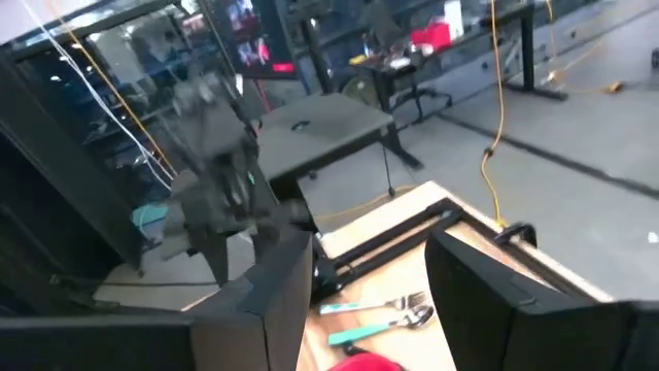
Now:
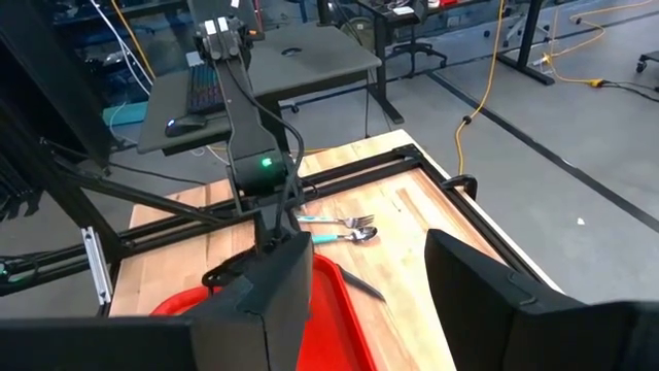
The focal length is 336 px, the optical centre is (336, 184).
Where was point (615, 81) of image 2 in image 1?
[632, 83]
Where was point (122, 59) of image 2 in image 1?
[145, 160]
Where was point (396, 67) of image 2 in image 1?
[404, 115]
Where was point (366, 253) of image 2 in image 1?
[424, 339]
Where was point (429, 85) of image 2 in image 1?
[441, 125]
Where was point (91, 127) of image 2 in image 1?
[122, 231]
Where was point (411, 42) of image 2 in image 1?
[413, 89]
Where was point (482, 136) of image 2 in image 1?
[510, 165]
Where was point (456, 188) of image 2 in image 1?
[512, 240]
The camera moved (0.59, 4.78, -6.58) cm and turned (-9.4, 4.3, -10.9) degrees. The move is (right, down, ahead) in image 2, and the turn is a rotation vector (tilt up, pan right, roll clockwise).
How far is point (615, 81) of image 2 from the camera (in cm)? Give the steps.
Match in image 1: (632, 83)
Lens distortion: small
Corrected for the turn = (632, 83) rotated by (9.4, -4.3, 10.9) degrees = (621, 85)
Shift in x = 621 − 615 = 6 px, too small to triangulate
Depth ≈ 267.0 cm
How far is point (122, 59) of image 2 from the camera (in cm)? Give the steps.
Match in image 1: (145, 160)
Lens distortion: small
Corrected for the turn = (145, 160) rotated by (9.4, -4.3, 10.9) degrees = (117, 59)
Shift in x = 117 − 122 = -5 px, too small to triangulate
Depth ≈ 313.4 cm
